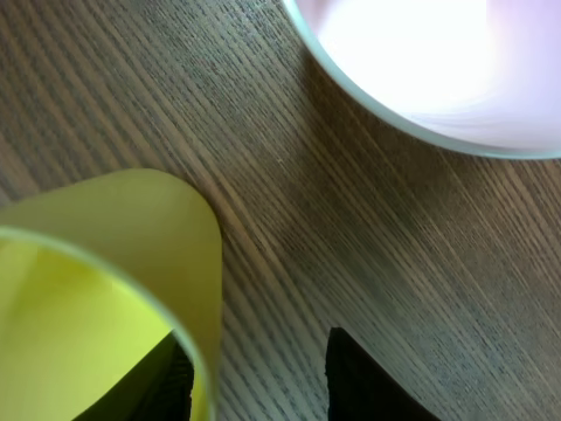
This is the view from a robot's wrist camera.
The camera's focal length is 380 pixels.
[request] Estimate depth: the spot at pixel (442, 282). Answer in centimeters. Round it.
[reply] 15 centimeters
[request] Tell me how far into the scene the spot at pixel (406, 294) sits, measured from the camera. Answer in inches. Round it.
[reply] 6 inches
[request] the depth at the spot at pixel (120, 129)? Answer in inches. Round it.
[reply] 6 inches
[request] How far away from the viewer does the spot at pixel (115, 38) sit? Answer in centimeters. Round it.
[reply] 13 centimeters
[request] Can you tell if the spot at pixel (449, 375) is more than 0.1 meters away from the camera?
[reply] yes
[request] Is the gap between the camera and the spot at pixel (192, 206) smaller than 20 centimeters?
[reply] yes
